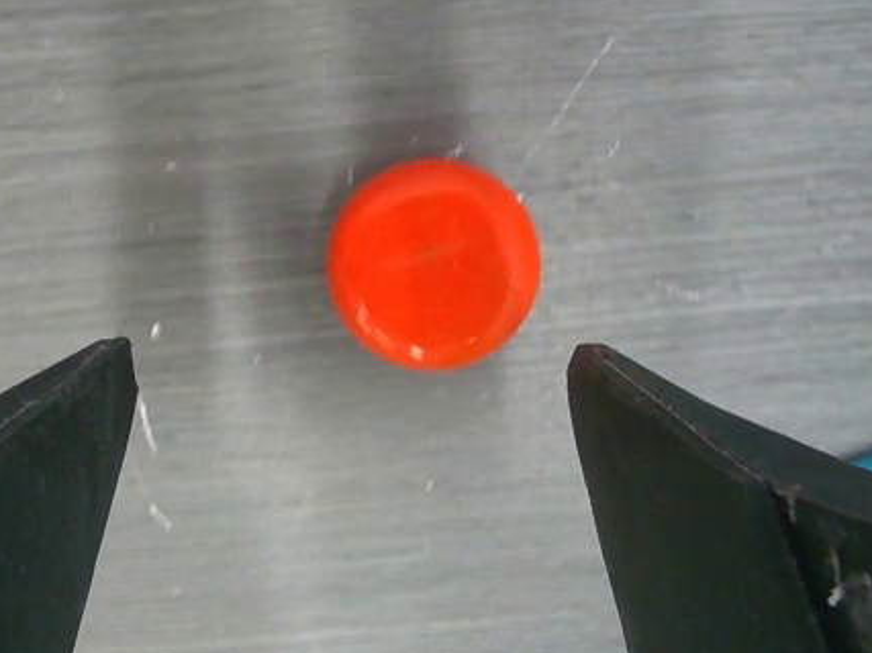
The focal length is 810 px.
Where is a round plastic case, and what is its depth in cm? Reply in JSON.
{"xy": [433, 262], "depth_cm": 17.8}
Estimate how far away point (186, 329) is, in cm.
20.2
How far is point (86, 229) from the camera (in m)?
0.197
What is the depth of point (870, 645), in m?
0.062
